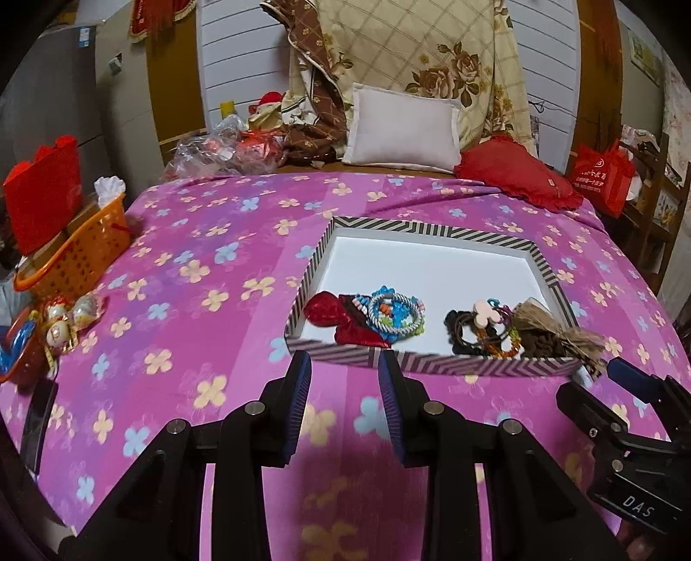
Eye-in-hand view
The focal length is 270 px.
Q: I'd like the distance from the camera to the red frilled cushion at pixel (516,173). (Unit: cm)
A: About 58.7 cm.
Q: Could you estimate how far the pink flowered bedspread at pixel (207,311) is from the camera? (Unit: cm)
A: About 30.1 cm.
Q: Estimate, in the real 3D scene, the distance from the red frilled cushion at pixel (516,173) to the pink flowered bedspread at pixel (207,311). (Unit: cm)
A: About 80.2 cm.
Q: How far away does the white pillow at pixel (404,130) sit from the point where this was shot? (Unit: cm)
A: About 76.8 cm.
